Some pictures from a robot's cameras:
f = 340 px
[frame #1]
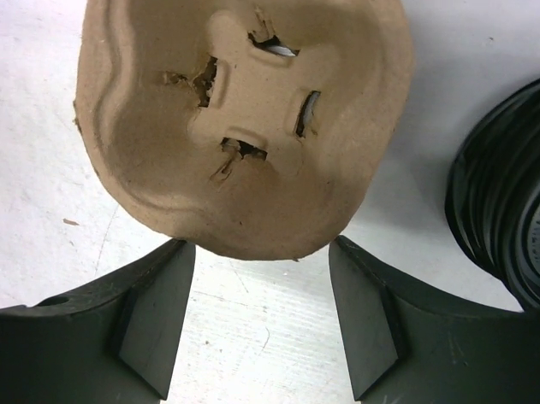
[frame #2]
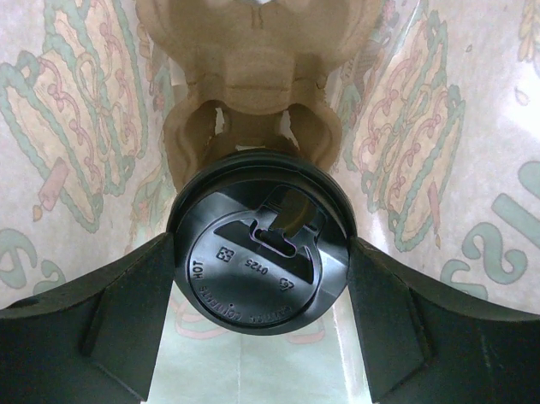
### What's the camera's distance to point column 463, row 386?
Somewhere near 2.5 in.

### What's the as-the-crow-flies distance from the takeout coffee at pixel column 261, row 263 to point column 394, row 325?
Around 2.6 in.

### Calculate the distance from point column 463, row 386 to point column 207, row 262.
Around 3.9 in, point to point.

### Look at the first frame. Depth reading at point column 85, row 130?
Maybe 4.8 in.

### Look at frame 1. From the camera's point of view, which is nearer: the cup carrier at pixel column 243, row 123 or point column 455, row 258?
Pretty sure it's the cup carrier at pixel column 243, row 123.

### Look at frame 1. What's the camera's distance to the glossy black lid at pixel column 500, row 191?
I'd estimate 4.4 in.

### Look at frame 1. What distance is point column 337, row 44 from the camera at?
Looks like 4.5 in.

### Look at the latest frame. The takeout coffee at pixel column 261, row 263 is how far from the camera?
The depth is 5.6 in.

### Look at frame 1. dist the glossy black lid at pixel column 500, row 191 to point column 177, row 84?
approx 4.9 in

